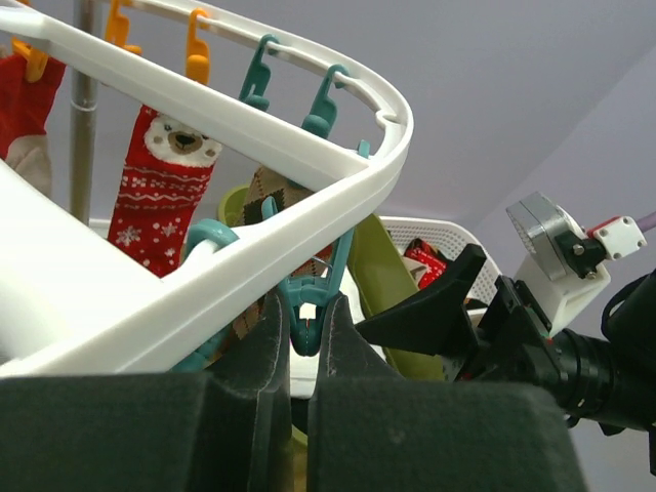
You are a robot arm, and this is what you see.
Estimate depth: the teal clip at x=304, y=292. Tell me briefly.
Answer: The depth of the teal clip at x=304, y=292 is 132 millimeters.
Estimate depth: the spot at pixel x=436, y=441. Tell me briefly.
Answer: The depth of the spot at pixel x=436, y=441 is 31 millimeters.
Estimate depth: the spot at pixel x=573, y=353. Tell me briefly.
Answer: The depth of the spot at pixel x=573, y=353 is 261 millimeters.
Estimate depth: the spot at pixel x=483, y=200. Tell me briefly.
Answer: The depth of the spot at pixel x=483, y=200 is 920 millimeters.
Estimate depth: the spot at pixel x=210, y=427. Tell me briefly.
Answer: The depth of the spot at pixel x=210, y=427 is 41 millimeters.
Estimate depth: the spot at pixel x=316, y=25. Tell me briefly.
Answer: The depth of the spot at pixel x=316, y=25 is 507 millimeters.
